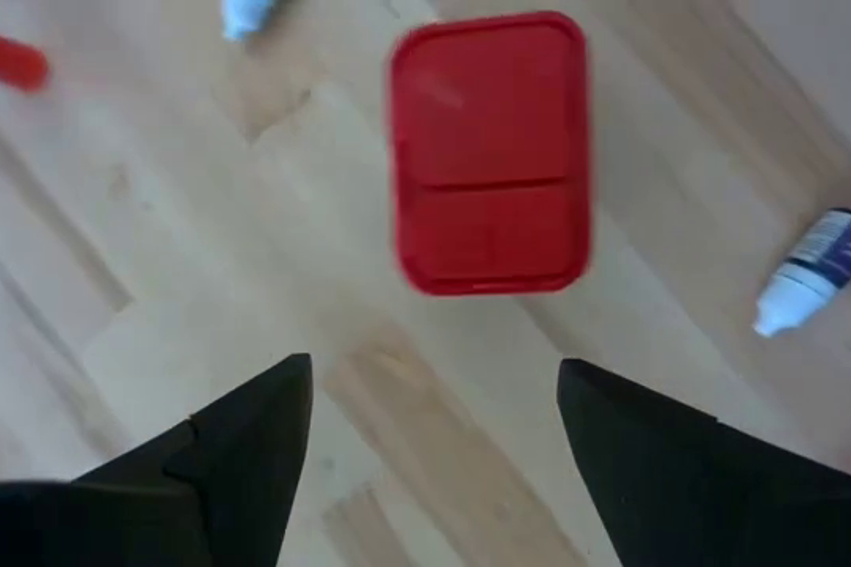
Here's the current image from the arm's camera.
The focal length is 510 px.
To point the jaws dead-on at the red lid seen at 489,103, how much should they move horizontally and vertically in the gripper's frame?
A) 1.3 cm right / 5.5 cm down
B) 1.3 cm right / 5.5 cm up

B

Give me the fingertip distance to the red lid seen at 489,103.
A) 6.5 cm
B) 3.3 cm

A

